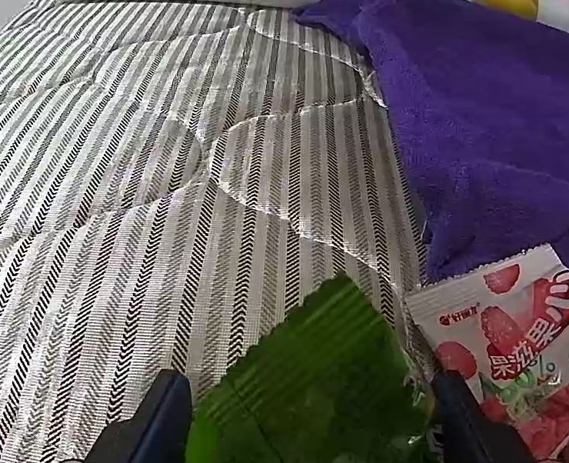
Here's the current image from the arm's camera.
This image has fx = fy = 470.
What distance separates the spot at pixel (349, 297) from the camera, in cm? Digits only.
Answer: 8.7
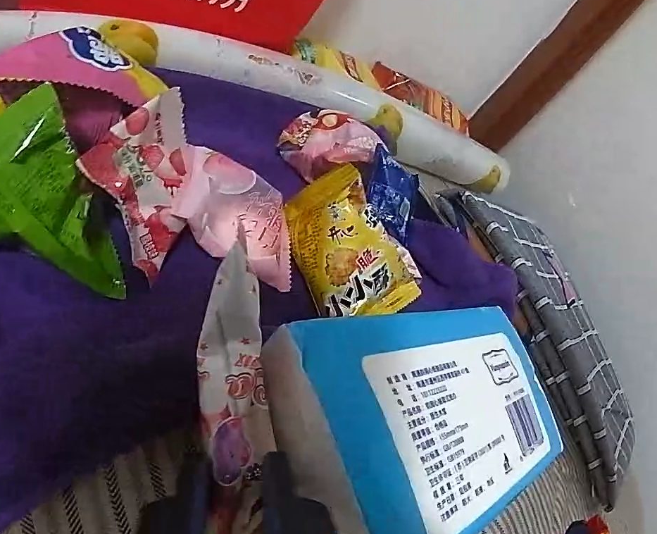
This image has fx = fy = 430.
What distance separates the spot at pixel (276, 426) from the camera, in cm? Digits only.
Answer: 12.0
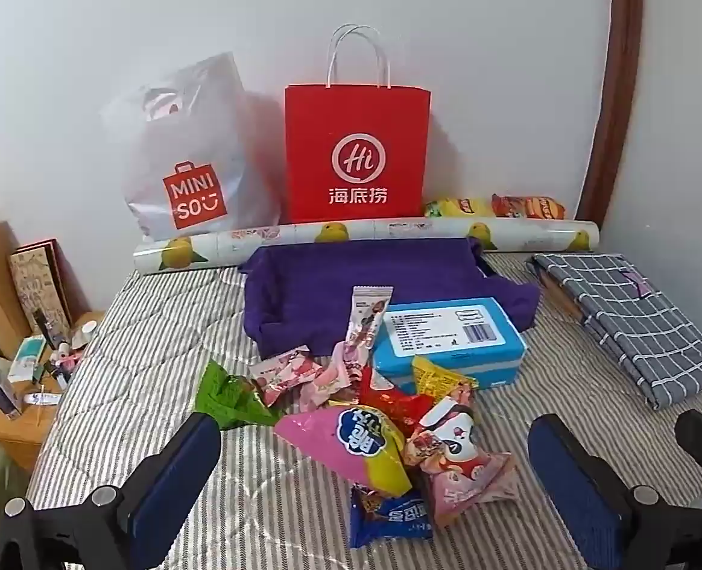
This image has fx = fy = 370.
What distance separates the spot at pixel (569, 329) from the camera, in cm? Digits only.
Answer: 44.5
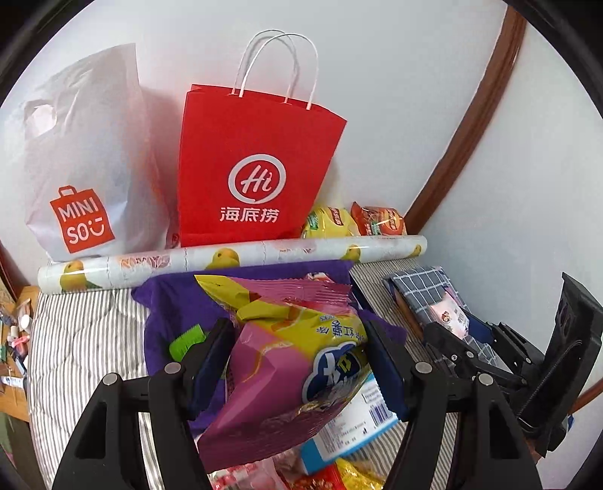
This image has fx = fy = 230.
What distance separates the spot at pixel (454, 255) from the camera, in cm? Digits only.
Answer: 60.8
